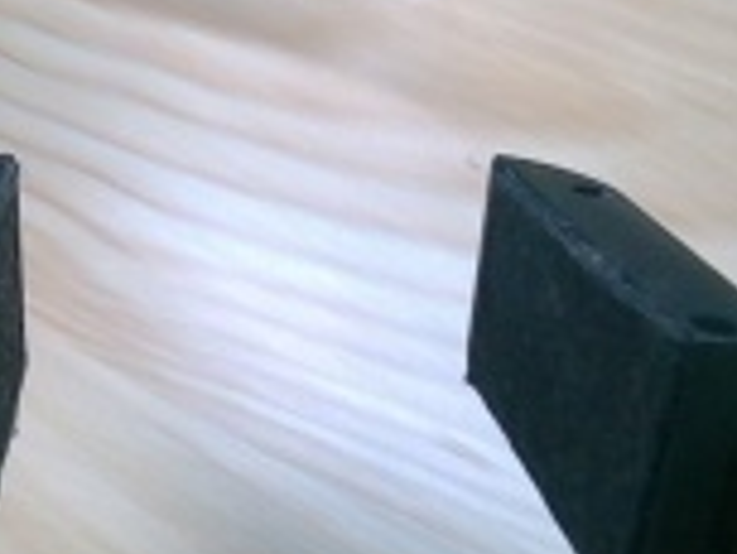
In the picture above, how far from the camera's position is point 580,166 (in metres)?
0.18

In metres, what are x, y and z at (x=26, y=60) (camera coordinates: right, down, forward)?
(-0.069, -0.044, 0.202)

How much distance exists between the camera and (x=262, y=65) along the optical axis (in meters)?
0.20

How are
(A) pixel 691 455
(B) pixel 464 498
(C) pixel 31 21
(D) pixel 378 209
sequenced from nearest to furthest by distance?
1. (A) pixel 691 455
2. (B) pixel 464 498
3. (D) pixel 378 209
4. (C) pixel 31 21

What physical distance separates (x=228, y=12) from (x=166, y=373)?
80 mm

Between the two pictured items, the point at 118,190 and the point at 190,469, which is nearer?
the point at 190,469

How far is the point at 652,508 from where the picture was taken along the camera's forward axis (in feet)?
0.27

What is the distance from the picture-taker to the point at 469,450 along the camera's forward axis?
0.15 meters

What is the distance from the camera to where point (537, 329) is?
3.89 inches

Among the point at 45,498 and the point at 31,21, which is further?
the point at 31,21

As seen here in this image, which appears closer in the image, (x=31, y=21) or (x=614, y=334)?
(x=614, y=334)

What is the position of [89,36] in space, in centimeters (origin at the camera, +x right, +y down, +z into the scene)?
(-5.6, -4.9, 20.4)

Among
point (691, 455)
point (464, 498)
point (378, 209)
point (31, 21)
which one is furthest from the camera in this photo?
point (31, 21)

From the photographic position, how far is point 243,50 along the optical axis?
0.654ft

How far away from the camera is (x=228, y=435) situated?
0.16 m

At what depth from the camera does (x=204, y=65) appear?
198 mm

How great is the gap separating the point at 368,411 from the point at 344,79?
0.07 metres

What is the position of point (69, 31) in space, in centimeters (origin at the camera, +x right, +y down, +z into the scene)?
(-6.1, -5.0, 20.6)

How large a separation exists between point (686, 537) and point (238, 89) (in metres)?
0.13

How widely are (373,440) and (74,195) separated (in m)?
0.07

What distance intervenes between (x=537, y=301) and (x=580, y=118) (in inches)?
3.67

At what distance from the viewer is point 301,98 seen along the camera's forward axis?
0.19m
